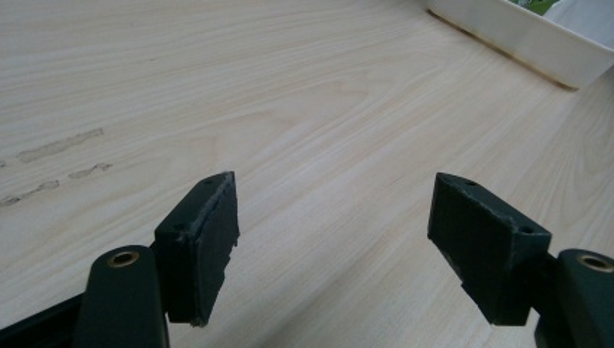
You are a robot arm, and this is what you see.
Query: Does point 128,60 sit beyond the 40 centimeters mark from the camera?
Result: No.
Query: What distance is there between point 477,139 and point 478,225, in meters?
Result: 0.196 meters.
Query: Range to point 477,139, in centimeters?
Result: 24.9 centimeters.
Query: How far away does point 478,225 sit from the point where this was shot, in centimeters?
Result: 8.1 centimeters.
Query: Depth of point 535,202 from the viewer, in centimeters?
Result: 21.4 centimeters.
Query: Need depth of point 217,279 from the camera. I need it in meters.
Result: 0.079 meters.
